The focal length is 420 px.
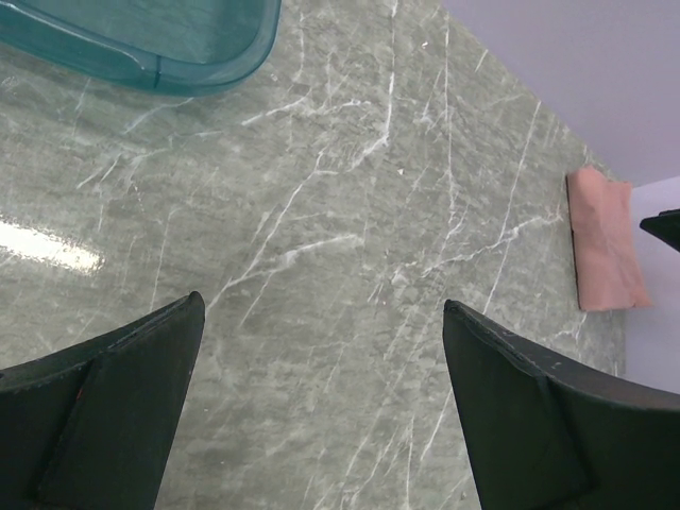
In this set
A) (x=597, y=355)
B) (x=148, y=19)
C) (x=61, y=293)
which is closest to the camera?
(x=61, y=293)

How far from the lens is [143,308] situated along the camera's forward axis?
0.313m

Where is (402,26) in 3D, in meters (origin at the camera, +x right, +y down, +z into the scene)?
(0.083, -0.301, 0.535)

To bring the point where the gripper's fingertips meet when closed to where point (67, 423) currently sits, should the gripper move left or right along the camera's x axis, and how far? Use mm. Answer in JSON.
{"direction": "left", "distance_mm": 44}

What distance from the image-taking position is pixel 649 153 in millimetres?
792

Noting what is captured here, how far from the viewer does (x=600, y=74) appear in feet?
2.134

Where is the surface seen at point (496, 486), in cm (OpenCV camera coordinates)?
(3.8, 5.5, 9.9)

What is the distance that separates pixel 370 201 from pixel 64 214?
28.5 cm

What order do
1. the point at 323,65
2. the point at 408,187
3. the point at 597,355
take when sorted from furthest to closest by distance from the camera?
the point at 597,355 → the point at 408,187 → the point at 323,65

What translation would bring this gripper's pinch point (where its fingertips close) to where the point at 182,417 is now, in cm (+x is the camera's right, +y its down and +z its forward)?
(-11.4, 10.5, 16.8)

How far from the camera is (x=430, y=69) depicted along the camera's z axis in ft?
1.821

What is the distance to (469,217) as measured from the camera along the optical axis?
55.5 cm

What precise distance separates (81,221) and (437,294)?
37.0cm

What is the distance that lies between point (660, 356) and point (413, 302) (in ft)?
1.884

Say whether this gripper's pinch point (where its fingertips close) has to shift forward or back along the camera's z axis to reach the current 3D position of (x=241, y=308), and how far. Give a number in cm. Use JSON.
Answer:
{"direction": "forward", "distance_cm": 20.8}

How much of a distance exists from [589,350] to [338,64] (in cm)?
60.3

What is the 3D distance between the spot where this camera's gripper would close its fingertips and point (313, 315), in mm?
251

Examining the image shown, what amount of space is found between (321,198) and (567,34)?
0.474 metres

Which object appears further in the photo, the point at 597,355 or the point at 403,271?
the point at 597,355

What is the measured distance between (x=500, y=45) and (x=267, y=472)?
26.13 inches

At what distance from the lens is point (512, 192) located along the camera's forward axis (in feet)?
2.043

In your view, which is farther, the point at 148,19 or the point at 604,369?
the point at 604,369

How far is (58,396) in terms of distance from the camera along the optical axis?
0.241 ft

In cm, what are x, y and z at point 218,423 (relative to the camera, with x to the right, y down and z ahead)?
(-9.6, 13.3, 33.2)

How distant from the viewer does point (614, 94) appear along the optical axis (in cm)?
68.0

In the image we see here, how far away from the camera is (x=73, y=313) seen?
0.287 m
